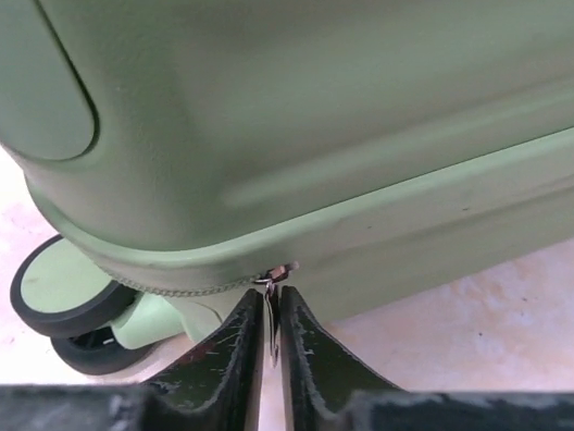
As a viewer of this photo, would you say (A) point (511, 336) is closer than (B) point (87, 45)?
No

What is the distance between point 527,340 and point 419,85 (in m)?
0.168

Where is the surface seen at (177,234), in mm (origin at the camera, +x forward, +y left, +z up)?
(112, 26, -5)

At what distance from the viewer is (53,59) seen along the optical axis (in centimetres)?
8.0

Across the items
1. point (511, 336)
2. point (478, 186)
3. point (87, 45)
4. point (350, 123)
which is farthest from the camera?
point (511, 336)

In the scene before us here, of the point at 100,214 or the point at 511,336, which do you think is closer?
the point at 100,214

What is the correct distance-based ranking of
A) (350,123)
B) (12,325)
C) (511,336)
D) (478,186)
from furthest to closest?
1. (12,325)
2. (511,336)
3. (478,186)
4. (350,123)

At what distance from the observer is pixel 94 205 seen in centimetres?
10.6

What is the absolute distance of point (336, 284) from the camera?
172 mm

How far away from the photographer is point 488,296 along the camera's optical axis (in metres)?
0.233

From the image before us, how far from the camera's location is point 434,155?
0.117 metres

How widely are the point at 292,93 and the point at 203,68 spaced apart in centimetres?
1.9

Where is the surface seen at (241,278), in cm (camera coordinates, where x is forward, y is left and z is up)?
(12.4, 1.2, -1.7)

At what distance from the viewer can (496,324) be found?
0.735 ft

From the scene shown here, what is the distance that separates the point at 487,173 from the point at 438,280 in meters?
0.102

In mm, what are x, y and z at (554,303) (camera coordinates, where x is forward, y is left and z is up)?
(228, -131, -43)

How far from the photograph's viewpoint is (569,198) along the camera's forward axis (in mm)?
176

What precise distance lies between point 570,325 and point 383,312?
88 mm

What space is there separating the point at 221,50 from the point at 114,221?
49 millimetres

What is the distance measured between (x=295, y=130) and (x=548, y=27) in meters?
0.058

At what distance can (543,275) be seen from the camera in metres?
0.237

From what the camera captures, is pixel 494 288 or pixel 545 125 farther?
pixel 494 288

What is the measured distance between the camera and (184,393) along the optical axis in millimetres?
71
